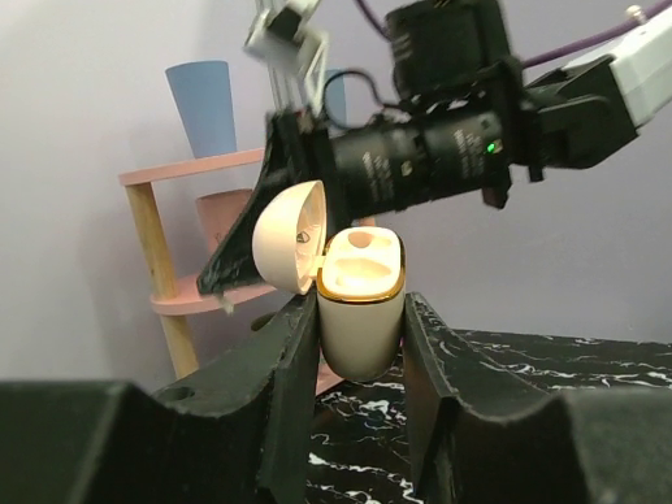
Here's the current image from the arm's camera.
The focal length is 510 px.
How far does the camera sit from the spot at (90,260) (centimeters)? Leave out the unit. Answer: 73.7
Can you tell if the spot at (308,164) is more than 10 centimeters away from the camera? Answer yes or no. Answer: Yes.
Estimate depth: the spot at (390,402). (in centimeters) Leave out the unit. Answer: 69.0
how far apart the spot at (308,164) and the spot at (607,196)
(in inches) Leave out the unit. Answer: 24.3
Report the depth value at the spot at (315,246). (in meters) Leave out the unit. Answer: 0.139
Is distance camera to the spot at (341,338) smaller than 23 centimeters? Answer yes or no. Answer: Yes.
